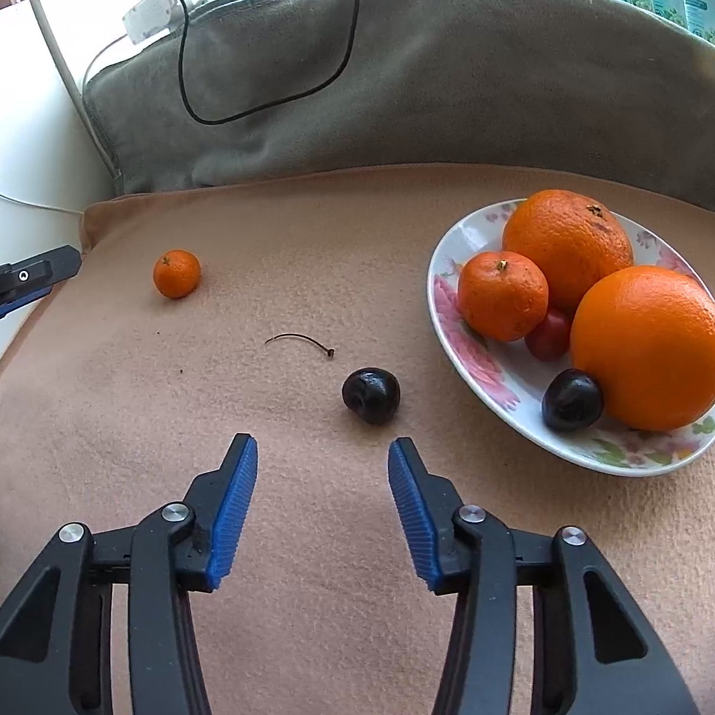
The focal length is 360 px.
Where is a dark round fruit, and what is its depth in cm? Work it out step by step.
Location: (372, 389)
Opposite edges: (350, 374), (395, 411)
Size in pixels = sqrt((395 - 350)**2 + (411 - 374)**2) = 58 px
Actual size ~ 2.5 cm
Distance from the camera = focal length * actual size / size in pixels = 360 * 2.5 / 58 = 15.5 cm
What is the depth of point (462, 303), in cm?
14.1
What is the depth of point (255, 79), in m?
0.233
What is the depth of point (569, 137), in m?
0.193
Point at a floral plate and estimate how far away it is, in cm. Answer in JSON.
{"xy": [508, 379], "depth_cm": 13.3}
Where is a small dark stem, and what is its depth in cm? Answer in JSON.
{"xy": [311, 340], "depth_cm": 19.6}
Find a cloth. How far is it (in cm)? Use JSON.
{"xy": [124, 392], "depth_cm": 20.9}
